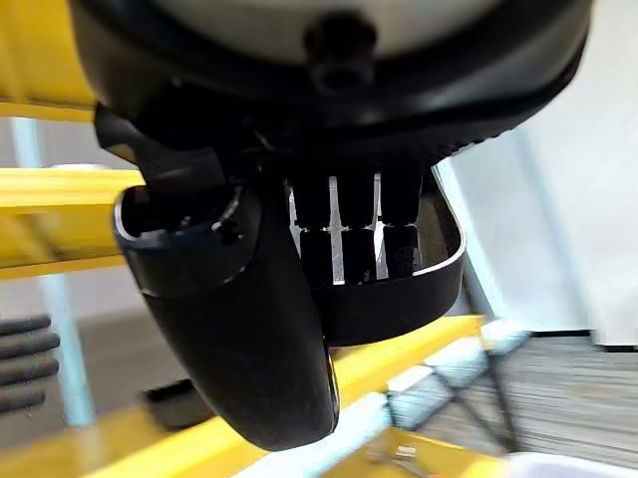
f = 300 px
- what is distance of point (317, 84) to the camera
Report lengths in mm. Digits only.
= 49
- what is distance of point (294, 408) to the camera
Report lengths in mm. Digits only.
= 92
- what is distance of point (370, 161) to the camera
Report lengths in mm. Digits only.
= 68
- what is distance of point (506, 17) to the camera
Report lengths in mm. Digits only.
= 39
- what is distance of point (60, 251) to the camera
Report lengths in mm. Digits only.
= 445
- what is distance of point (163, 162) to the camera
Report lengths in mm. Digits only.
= 66
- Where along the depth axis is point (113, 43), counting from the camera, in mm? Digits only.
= 45
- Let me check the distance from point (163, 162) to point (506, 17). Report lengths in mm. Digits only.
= 65
